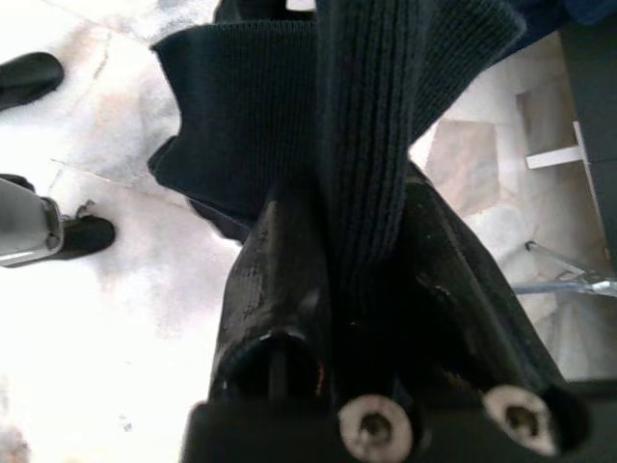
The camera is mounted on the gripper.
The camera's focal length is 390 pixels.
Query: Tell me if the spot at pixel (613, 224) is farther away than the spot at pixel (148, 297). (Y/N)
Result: Y.
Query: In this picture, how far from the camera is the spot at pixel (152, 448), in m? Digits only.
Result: 0.709
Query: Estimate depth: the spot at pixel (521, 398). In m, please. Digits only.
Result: 0.061
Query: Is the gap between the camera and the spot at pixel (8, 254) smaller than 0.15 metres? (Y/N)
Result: N.
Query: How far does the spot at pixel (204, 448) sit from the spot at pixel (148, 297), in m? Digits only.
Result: 0.724
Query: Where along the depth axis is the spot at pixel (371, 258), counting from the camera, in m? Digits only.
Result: 0.062
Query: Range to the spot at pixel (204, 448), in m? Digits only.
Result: 0.055
